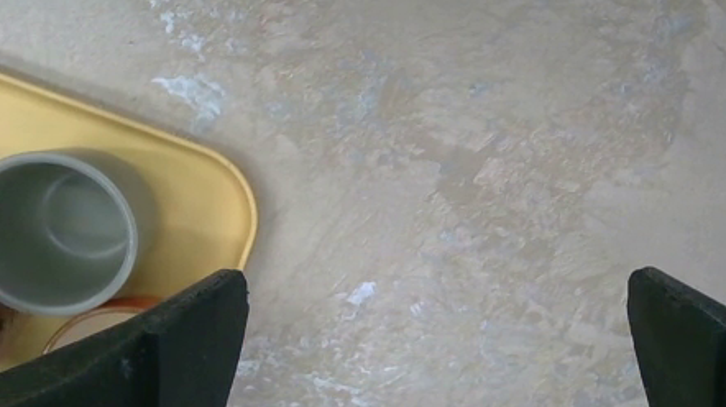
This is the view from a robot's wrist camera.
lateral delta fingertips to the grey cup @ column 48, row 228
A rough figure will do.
About 177 mm left.
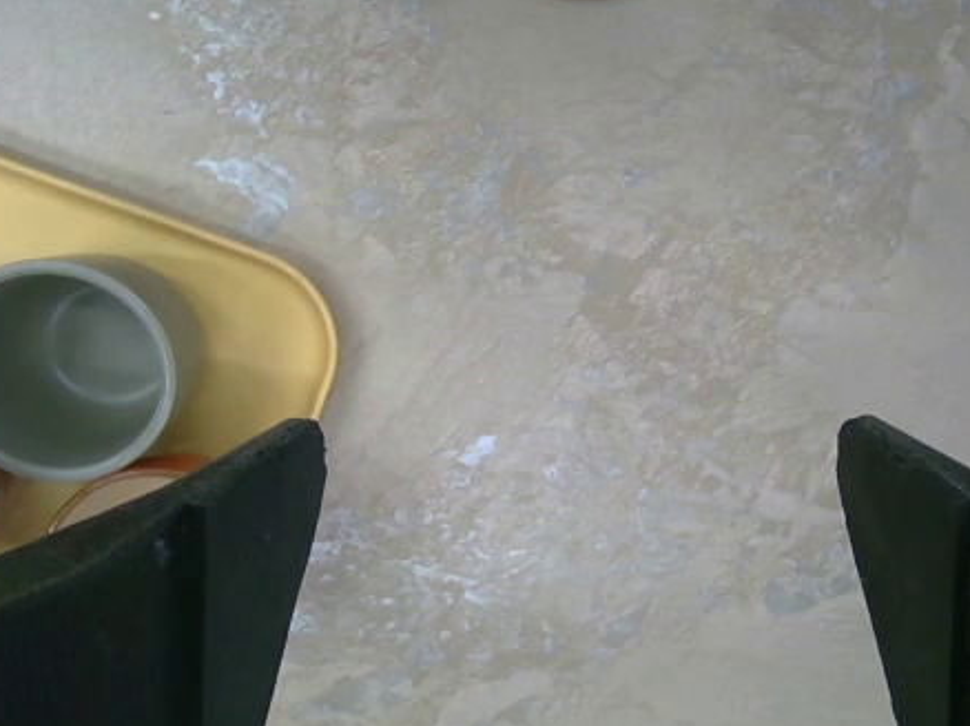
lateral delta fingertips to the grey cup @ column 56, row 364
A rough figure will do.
About 177 mm left.
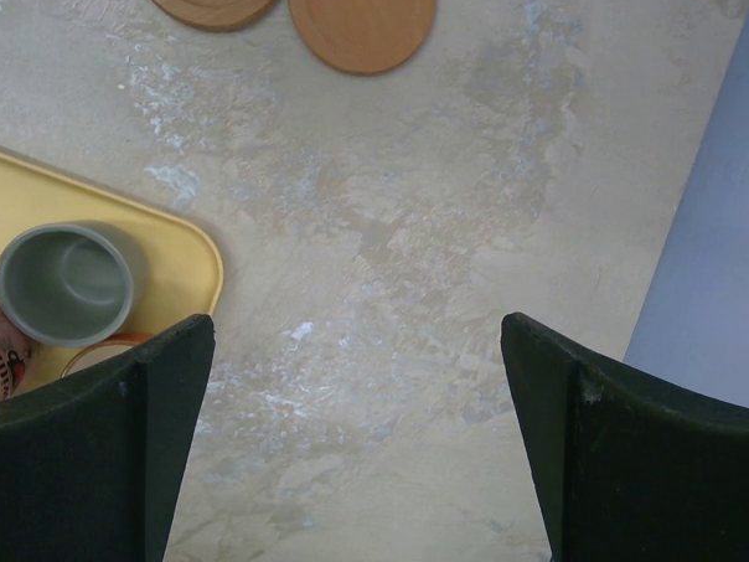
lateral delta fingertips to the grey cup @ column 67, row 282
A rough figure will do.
About 175 mm left.
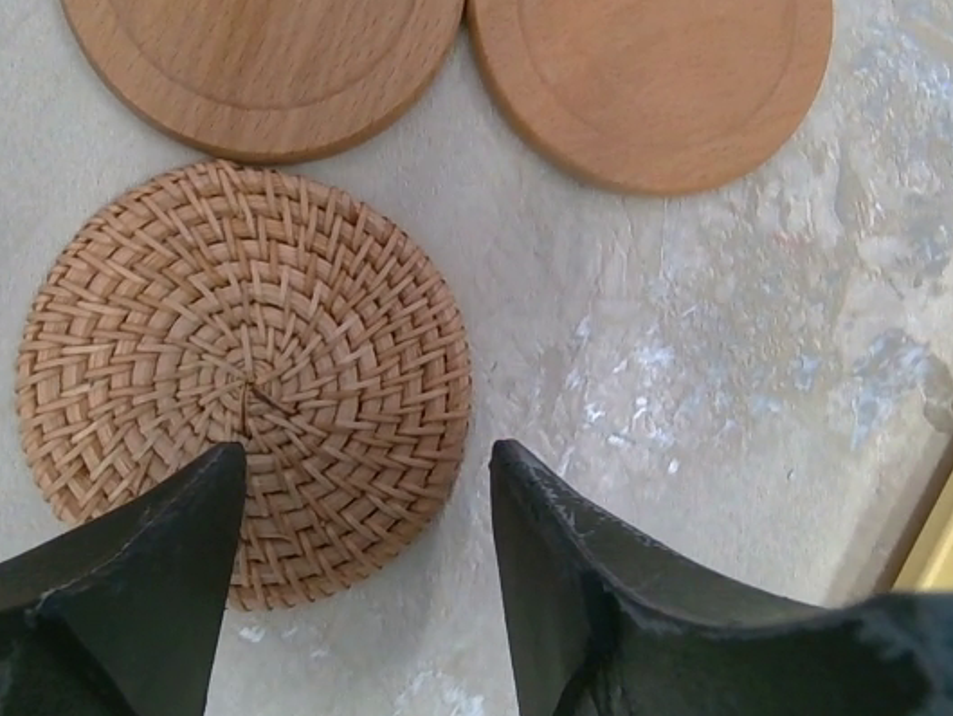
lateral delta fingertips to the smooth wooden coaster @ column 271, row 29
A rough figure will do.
About 21 mm left.
